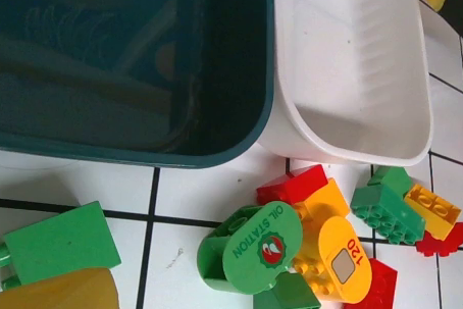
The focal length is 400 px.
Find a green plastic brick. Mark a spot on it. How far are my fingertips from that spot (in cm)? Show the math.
Where the fingertips would meet: at (298, 288), depth ≈ 9.4 cm
Green plastic brick: at (377, 205), depth ≈ 32.1 cm
Ahead = object depth − fingertip depth = 32.1 − 9.4 = 22.7 cm
Right of the fingertips ≈ 6.6 cm
Down from the fingertips ≈ 1.6 cm
Total distance = √(ahead² + right² + down²) = √(22.7² + 6.6² + 1.6²) = 23.7 cm
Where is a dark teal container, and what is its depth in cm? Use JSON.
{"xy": [121, 9], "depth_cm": 24.4}
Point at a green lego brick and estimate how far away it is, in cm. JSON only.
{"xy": [285, 308], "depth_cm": 24.0}
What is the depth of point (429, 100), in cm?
33.3
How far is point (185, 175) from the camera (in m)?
0.250
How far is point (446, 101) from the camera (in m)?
0.491
